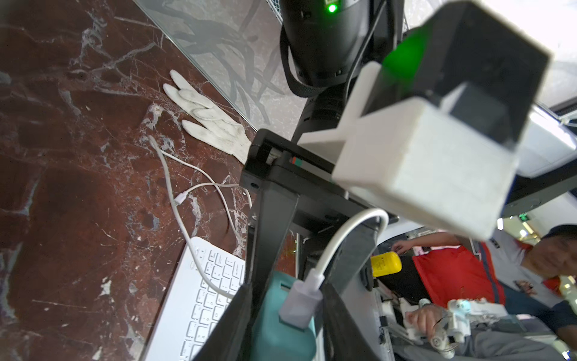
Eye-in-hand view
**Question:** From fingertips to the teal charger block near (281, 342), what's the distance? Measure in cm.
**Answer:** 1.8 centimetres

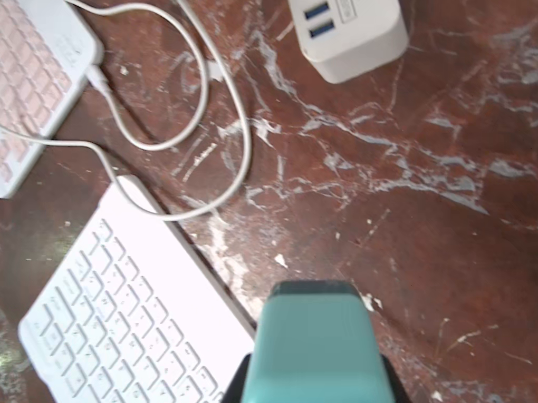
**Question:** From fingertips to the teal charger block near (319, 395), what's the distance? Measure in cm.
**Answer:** 3.9 centimetres

